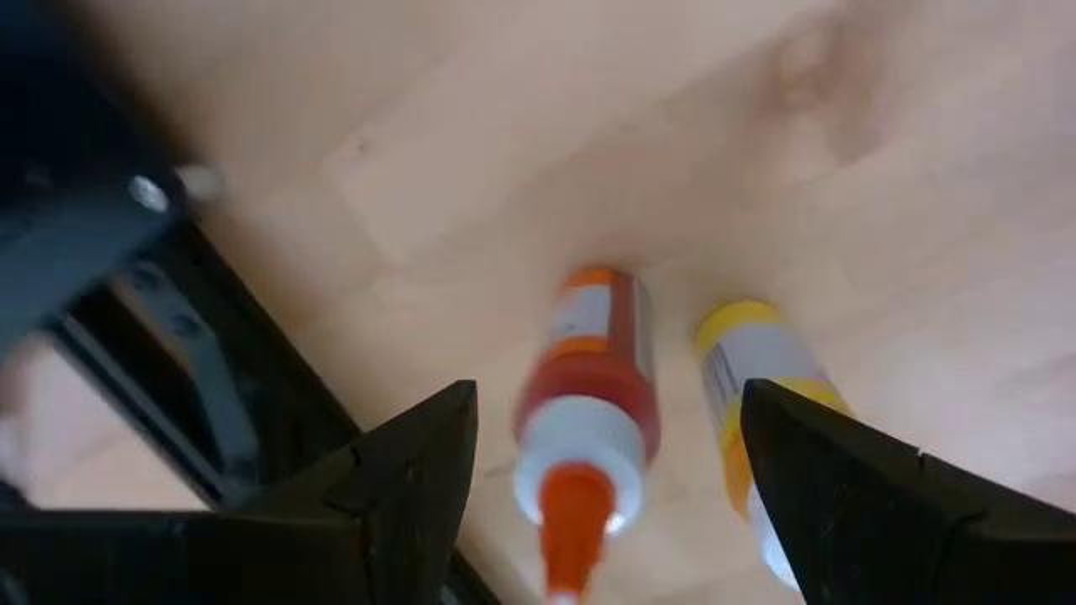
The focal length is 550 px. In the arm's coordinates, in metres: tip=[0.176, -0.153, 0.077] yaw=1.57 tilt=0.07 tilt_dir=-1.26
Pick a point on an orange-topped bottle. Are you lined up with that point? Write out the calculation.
Orange-topped bottle: pixel (584, 420)
Where the gripper would land: (592, 377)
Offset right in the image ≈ -0.002 m
Offset up in the image ≈ -0.004 m
Image right, in the arm's axes = (cos(yaw), sin(yaw)) = (cos(1.57), sin(1.57)) = (0.001, 1.000)
Image up, in the arm's axes = (-sin(yaw), cos(yaw)) = (-1.000, 0.001)
Move = offset right × image right + offset up × image up = -0.002 × (0.001, 1.000) + (-0.004) × (-1.000, 0.001) = (0.004, -0.002) m
Goal = tip + move = (0.176, -0.153) + (0.004, -0.002) = (0.180, -0.155) m
Distance to move = √(0.004² + (-0.002)²) = 0.004 m
Lined up (within 0.02 m)? 0.004 < 0.02, so yes
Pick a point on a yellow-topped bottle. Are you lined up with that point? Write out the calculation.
Yellow-topped bottle: pixel (765, 348)
Where the gripper would land: (592, 377)
Offset right in the image ≈ 0.052 m
Offset up in the image ≈ -0.011 m (as if seen from straight overhead; perspective puts the point's pixel above the landing spot)
Image right, in the arm's axes = (cos(yaw), sin(yaw)) = (cos(1.57), sin(1.57)) = (0.001, 1.000)
Image up, in the arm's axes = (-sin(yaw), cos(yaw)) = (-1.000, 0.001)
Move = offset right × image right + offset up × image up = 0.052 × (0.001, 1.000) + (-0.011) × (-1.000, 0.001) = (0.011, 0.052) m
Goal = tip + move = (0.176, -0.153) + (0.011, 0.052) = (0.187, -0.101) m
Distance to move = √(0.011² + 0.052²) = 0.053 m
Lined up (within 0.02 m)? 0.053 ≥ 0.02, so no
